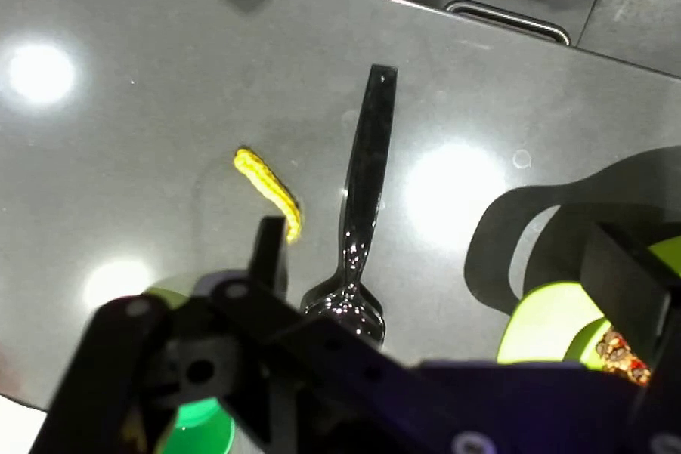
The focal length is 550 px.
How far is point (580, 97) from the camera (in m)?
0.34
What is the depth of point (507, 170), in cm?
35.4
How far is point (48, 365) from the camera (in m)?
0.43
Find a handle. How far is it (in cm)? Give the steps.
Location: (371, 141)
Endpoints: (345, 285), (385, 66)
Span in the image = √((385 - 345)² + (285 - 66)²) = 223 px
Physical span ≈ 15.0 cm
Distance = focal length × physical span / span in the image = 550 × 15.0 / 223 = 37.0 cm
